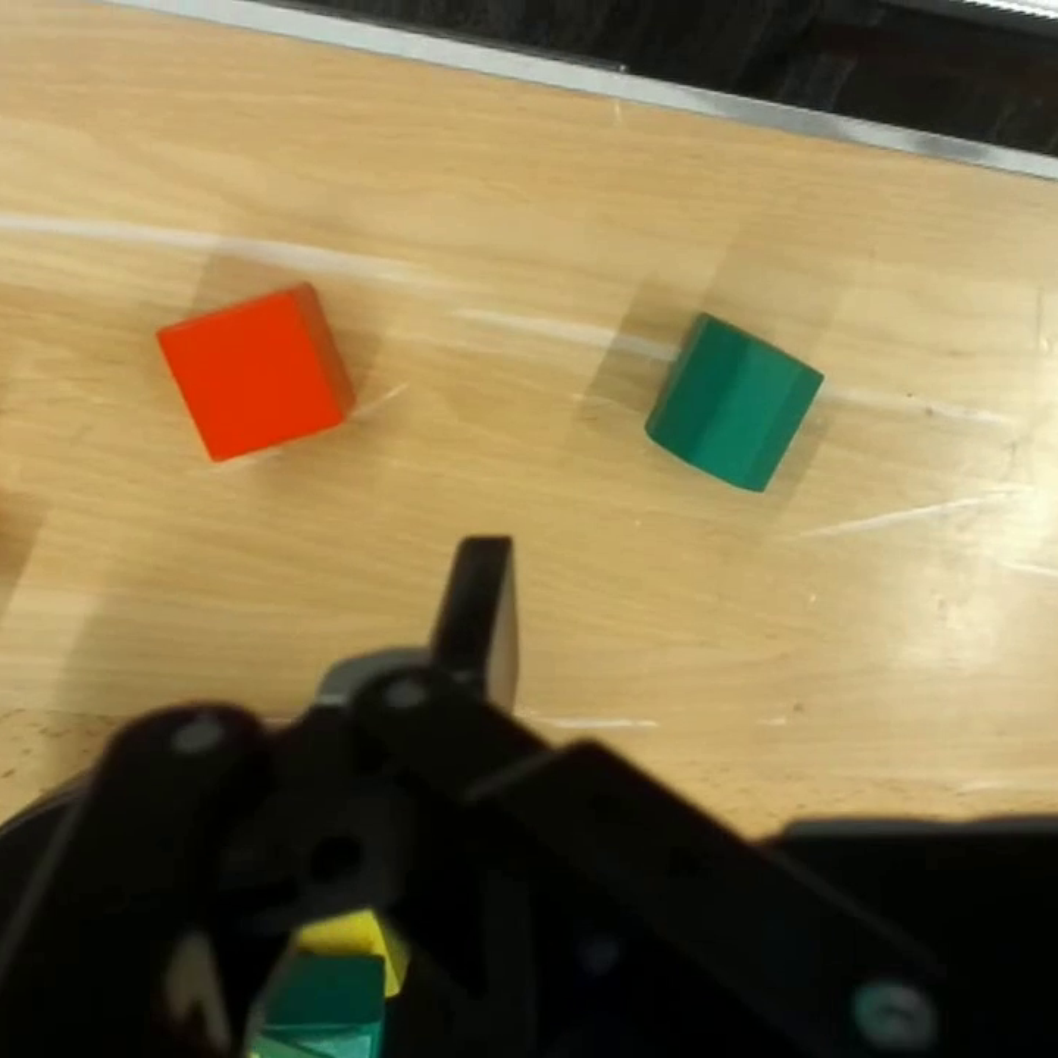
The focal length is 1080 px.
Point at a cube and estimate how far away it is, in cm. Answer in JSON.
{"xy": [254, 362], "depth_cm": 28.4}
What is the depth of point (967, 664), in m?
0.360
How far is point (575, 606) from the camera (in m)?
0.344
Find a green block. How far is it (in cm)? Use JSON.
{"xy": [738, 387], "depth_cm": 29.8}
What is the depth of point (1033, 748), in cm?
37.1
